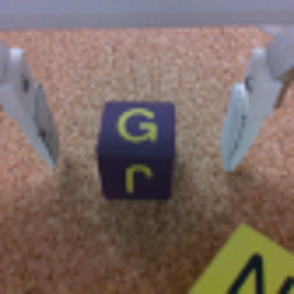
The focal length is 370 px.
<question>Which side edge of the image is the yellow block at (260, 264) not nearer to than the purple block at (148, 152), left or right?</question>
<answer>left</answer>
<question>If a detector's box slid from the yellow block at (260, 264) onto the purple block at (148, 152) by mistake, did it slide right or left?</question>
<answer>left</answer>
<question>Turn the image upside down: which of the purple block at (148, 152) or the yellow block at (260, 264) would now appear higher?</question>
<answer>the yellow block</answer>
